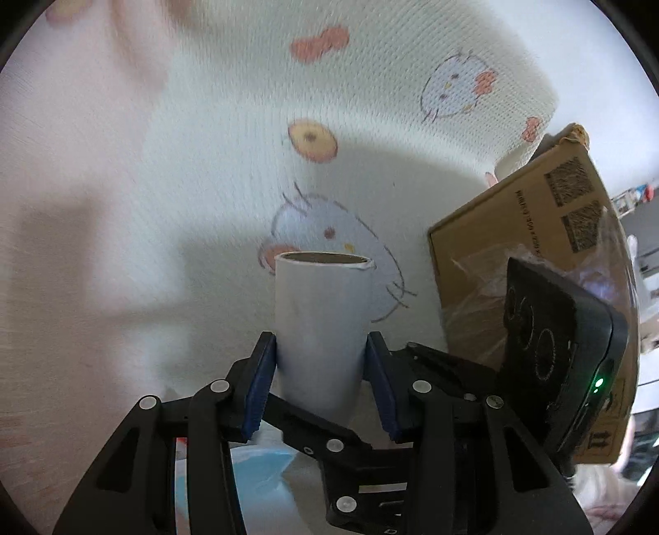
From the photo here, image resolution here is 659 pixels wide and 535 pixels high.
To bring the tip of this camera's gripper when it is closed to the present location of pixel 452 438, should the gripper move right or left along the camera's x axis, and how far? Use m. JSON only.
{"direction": "right", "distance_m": 0.035}

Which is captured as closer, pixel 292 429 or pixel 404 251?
pixel 292 429

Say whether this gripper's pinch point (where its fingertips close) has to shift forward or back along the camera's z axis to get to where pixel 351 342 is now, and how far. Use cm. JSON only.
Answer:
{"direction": "back", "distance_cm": 2.9}

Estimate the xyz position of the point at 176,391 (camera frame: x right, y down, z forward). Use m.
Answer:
(-0.099, 0.079, 0.135)

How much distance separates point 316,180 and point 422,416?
0.203m

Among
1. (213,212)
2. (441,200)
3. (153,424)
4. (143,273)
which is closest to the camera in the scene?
(153,424)

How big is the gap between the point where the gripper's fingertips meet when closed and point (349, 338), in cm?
3.3

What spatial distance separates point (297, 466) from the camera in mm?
149

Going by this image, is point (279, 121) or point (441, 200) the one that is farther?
point (441, 200)

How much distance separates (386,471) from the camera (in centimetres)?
6.6

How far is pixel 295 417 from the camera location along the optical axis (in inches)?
3.62

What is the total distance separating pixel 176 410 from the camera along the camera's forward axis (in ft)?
0.205

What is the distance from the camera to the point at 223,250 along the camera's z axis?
17.3 cm

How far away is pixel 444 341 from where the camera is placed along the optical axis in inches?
8.82

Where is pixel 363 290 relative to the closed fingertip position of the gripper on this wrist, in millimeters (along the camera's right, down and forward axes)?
(16, -28, -31)

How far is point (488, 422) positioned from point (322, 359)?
68mm

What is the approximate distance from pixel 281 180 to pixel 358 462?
8.06 inches

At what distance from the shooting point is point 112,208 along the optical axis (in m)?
0.137

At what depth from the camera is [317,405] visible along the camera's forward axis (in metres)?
0.104

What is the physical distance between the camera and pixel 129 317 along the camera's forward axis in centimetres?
13.5

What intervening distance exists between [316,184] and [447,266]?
0.147 meters

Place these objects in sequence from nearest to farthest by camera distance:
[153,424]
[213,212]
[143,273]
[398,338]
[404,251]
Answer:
[153,424] → [143,273] → [213,212] → [398,338] → [404,251]

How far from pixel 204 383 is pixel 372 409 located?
0.130 meters

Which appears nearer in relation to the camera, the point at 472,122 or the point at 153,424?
the point at 153,424

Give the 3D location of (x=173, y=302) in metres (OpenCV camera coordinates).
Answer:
(-0.103, 0.019, 0.150)

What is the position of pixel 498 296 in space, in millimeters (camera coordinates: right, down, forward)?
(141, 18, 169)

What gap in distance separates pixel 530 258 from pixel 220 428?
20.5 centimetres
